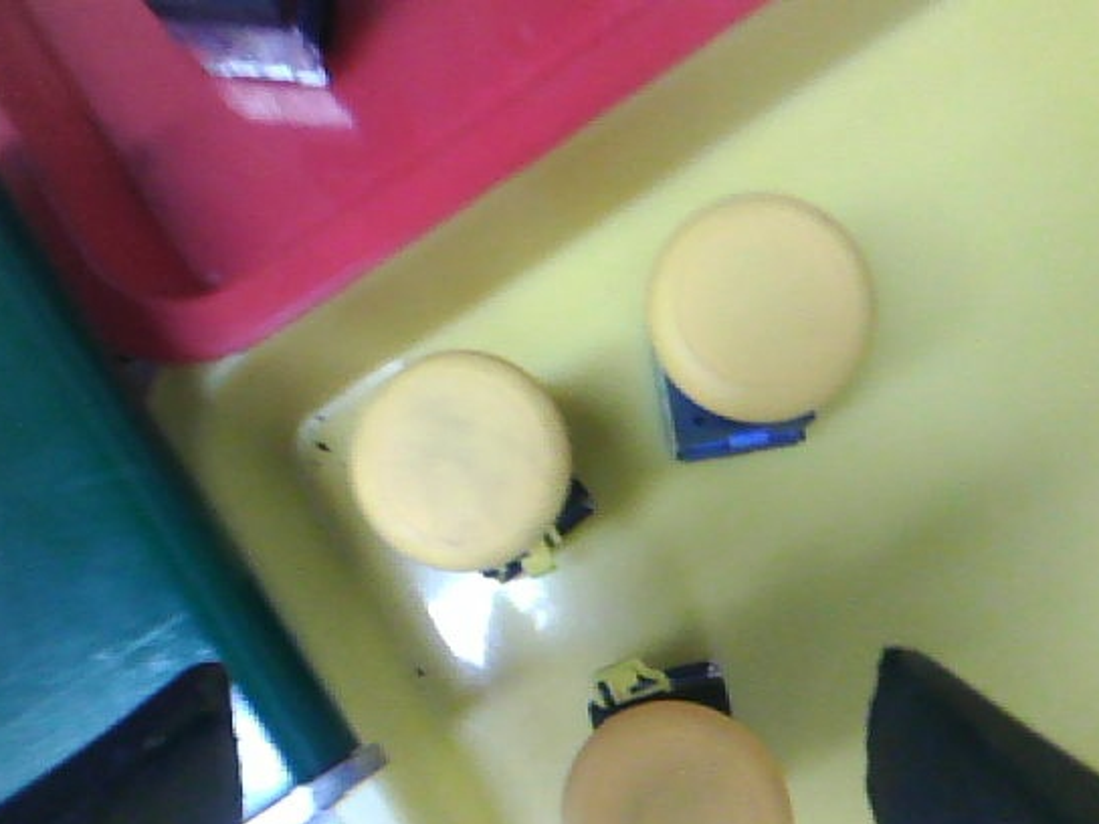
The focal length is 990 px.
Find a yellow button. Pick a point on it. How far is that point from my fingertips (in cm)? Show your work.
Where the fingertips would meet: at (574, 734), depth ≈ 11.7 cm
Yellow button: at (760, 291), depth ≈ 16.7 cm
Ahead = object depth - fingertip depth = 16.7 - 11.7 = 5.0 cm
Right of the fingertips ≈ 3.2 cm
Down from the fingertips ≈ -6.0 cm
Total distance = sqrt(ahead^2 + right^2 + down^2) = sqrt(5.0^2 + 3.2^2 + (-6.0)^2) = 8.4 cm
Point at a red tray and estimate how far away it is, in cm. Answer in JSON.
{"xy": [203, 207], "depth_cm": 25.7}
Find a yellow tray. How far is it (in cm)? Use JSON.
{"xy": [988, 509], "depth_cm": 23.2}
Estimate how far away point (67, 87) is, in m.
0.26
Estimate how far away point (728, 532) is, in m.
0.24
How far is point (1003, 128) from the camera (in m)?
0.24
